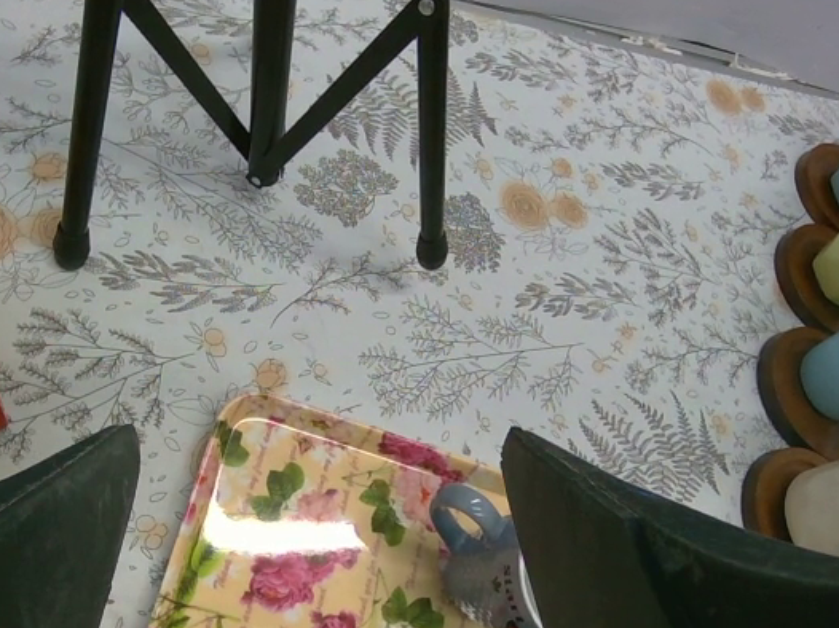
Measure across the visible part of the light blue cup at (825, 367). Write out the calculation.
Real span ≈ 5.7 cm
Edge pixels: (825, 340), (825, 415)
Span in pixels = 415 − 340 = 75 px
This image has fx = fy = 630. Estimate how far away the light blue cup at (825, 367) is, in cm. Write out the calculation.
Depth = focal length × real span ÷ span in pixels = 630 × 5.7 ÷ 75 = 47.9 cm
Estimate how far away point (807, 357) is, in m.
0.48
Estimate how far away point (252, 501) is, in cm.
32.8
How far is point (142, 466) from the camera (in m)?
0.32
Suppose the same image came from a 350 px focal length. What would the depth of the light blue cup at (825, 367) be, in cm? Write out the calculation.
Depth = focal length × real span ÷ span in pixels = 350 × 5.7 ÷ 75 = 26.6 cm
